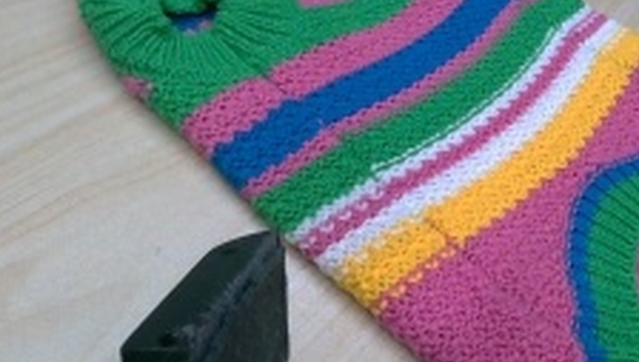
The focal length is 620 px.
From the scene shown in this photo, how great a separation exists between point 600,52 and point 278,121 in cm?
12.6

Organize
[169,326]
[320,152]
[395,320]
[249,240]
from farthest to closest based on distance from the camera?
[320,152]
[395,320]
[249,240]
[169,326]

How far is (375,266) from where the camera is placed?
16.2cm

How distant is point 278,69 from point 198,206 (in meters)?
0.05

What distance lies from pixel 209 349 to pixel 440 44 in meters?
0.17

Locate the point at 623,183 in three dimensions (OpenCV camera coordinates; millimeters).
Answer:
(98, 0, 188)

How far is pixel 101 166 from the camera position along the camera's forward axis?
18.6cm

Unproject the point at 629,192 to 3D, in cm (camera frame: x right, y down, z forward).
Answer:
(9.9, 0.3, 18.6)

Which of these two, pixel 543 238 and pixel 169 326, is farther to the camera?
pixel 543 238

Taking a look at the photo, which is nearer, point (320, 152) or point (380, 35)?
point (320, 152)

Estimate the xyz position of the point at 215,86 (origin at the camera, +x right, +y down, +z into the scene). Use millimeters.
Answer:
(-30, -27, 194)

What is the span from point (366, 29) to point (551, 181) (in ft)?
0.27

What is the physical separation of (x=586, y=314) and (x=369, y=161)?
0.248 feet

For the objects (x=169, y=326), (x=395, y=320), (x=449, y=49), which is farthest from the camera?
(x=449, y=49)

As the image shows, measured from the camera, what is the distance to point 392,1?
23.3 centimetres

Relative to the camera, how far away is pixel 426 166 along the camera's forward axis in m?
0.19

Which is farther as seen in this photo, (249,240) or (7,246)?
(7,246)

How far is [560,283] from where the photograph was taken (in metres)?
0.16

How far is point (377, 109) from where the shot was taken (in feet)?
0.64

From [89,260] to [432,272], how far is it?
0.286ft

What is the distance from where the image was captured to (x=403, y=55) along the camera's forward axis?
0.21 m

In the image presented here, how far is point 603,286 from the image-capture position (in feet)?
0.54

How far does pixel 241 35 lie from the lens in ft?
0.68
